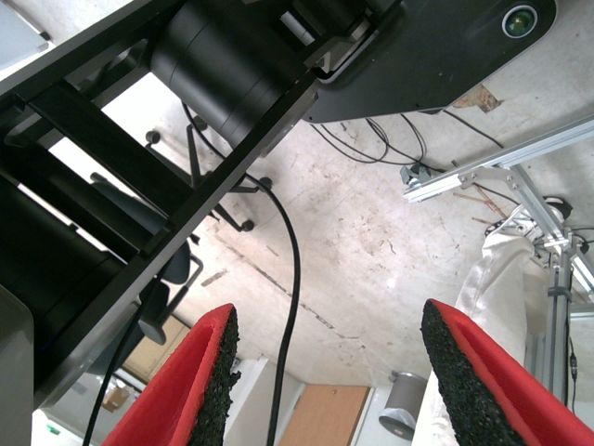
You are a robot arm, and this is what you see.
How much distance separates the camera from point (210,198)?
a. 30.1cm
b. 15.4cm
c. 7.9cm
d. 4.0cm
a
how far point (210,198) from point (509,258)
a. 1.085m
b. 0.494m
a
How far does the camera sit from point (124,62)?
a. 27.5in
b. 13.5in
b
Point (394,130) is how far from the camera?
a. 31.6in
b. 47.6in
b
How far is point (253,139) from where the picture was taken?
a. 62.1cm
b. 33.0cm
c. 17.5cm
b
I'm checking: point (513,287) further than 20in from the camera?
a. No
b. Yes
b
